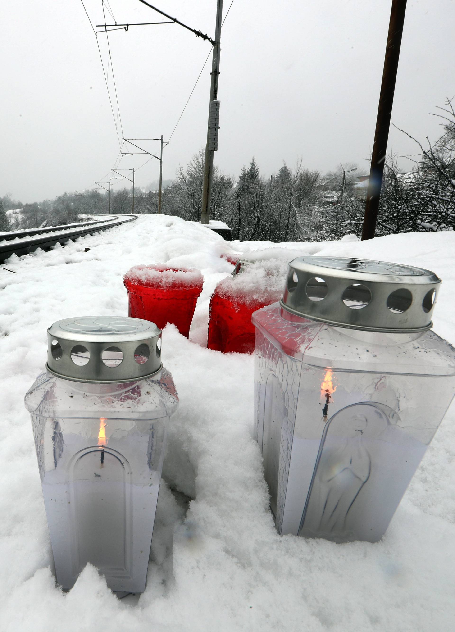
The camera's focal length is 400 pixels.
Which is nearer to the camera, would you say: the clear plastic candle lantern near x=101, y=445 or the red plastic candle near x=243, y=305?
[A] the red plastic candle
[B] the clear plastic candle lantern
B
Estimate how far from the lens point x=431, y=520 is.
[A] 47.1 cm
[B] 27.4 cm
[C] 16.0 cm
B
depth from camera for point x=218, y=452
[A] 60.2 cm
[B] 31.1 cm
B
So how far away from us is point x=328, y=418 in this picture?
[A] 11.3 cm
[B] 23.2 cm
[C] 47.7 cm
B
